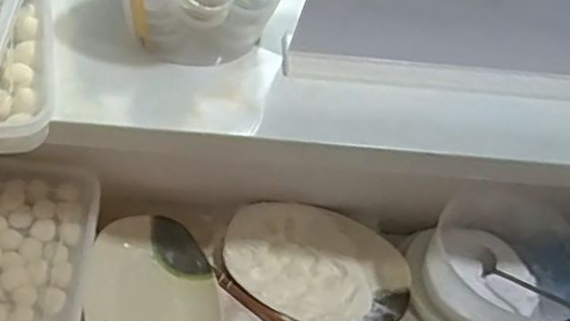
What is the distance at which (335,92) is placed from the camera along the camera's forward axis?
0.521m

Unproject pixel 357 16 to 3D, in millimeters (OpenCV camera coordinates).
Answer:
(50, -111, 508)

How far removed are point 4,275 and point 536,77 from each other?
0.501 m

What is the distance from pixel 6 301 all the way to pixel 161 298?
0.164 m

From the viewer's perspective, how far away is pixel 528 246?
748 millimetres

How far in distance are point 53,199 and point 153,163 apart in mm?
117

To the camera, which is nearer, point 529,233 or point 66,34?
point 66,34

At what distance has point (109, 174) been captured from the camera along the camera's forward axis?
0.667 meters

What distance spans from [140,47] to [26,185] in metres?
0.230

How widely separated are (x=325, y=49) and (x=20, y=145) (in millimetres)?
254

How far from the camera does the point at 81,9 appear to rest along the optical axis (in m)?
0.515

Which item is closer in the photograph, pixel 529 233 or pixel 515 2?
pixel 515 2

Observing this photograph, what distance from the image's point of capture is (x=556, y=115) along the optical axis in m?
0.560

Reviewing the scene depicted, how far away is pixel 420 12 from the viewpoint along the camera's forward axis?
0.516 m

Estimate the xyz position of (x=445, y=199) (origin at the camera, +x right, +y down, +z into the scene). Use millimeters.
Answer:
(151, 40, 690)

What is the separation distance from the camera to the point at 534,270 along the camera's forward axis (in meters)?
0.742

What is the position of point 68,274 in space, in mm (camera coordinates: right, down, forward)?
(-214, 113, 584)

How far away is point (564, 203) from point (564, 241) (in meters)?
0.042

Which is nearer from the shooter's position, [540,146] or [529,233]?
[540,146]

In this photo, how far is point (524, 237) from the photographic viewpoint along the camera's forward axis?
74.7 cm

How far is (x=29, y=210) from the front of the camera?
0.618 metres
